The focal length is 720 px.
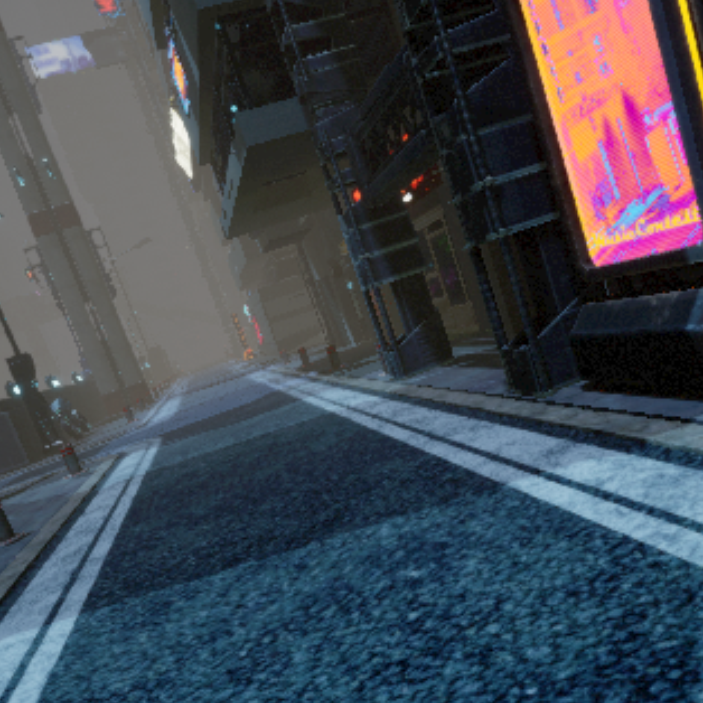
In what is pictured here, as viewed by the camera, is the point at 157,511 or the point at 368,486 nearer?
the point at 368,486

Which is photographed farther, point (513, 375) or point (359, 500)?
point (513, 375)

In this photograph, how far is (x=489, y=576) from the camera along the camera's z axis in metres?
3.09

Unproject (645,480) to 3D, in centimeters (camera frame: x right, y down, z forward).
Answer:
(154, 68, 358)

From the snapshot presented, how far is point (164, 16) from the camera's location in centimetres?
1799

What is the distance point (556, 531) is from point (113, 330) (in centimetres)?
3526

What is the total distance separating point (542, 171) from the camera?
245 inches

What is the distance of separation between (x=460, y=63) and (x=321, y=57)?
4.37 metres

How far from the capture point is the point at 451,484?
4.70 meters

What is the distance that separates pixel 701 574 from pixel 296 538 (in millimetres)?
2795

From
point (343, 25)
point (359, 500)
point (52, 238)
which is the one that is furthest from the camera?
point (52, 238)

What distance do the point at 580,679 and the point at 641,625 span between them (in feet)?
1.09

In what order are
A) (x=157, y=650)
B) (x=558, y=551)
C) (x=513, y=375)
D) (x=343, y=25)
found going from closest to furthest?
1. (x=558, y=551)
2. (x=157, y=650)
3. (x=513, y=375)
4. (x=343, y=25)

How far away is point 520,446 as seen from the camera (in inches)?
198

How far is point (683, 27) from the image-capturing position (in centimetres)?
415

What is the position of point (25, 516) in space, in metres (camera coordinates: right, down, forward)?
(-4.64, 2.42, 10.38)

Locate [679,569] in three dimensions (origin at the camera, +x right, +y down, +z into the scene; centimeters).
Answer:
(125, 84, 257)

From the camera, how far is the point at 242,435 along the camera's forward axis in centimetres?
1105

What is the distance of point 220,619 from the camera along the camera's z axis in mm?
3720

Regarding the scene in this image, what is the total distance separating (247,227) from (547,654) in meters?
17.6

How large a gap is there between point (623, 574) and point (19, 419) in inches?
848

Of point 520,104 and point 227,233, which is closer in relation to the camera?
point 520,104

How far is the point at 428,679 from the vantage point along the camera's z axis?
7.96 feet
